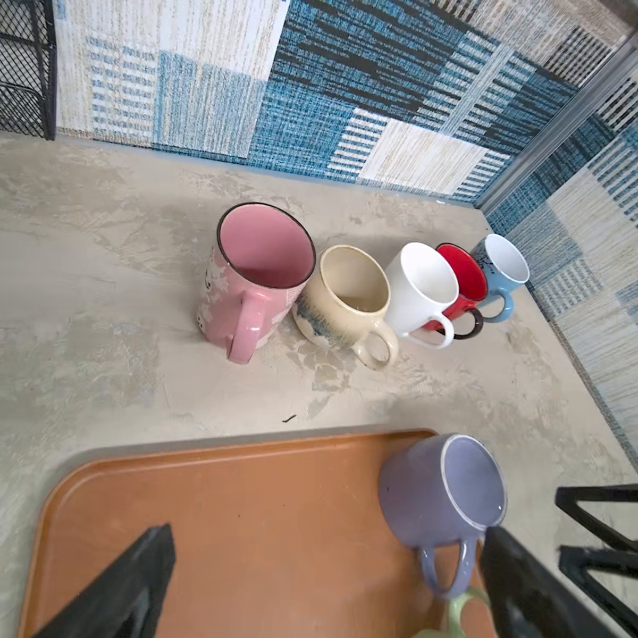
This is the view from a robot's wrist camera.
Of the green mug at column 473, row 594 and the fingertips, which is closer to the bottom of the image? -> The green mug at column 473, row 594 is closer to the bottom edge than the fingertips.
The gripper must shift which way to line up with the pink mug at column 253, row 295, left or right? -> The lateral correction needed for the pink mug at column 253, row 295 is to the left.
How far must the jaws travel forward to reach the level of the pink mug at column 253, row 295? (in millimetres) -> The gripper's remaining advance to be level with the pink mug at column 253, row 295 is 193 millimetres.
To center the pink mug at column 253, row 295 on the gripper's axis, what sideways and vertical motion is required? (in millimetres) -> The alignment correction needed for the pink mug at column 253, row 295 in the end effector's frame is 54 millimetres to the left and 30 millimetres down.
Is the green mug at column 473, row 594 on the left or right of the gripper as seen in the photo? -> Compared with the jaws, the green mug at column 473, row 594 is off to the right.
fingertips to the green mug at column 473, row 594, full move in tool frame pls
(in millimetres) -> In the end effector's own frame, reaching the green mug at column 473, row 594 takes a move of 131 millimetres to the right, 262 millimetres down and 111 millimetres forward.
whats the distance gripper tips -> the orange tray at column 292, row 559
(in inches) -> From the fingertips, the distance to the orange tray at column 292, row 559 comes to 9.9 inches.
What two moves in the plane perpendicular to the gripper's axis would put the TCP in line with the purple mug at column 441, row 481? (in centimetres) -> To line the gripper up with the purple mug at column 441, row 481 in its own frame, it should move 9.7 centimetres to the right and 16.5 centimetres down.
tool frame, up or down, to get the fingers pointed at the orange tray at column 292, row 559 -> In the gripper's own frame, pointing straight at the orange tray at column 292, row 559 requires the gripper to move down.
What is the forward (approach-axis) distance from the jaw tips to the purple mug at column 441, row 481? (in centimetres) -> The fingertips would draw even with the purple mug at column 441, row 481 after a forward move of 14.1 centimetres.
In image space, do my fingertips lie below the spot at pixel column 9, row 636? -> No.
